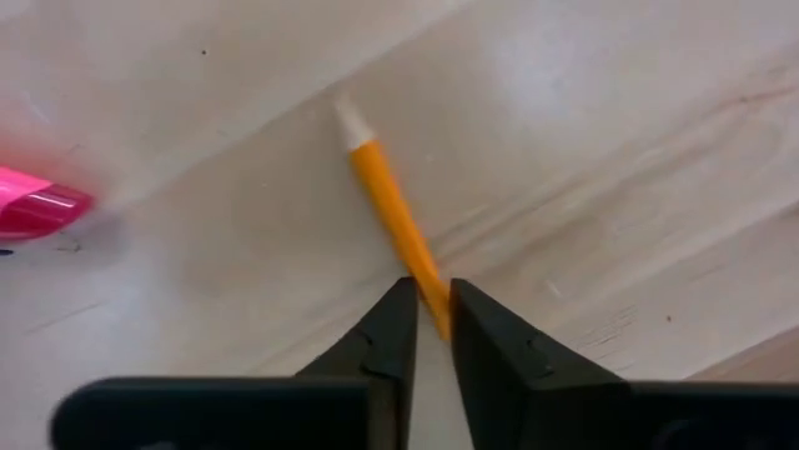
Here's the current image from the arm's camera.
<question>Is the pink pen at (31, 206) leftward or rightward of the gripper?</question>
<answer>left</answer>
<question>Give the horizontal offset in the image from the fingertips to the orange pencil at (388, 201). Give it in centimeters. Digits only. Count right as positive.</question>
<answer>-1.4</answer>
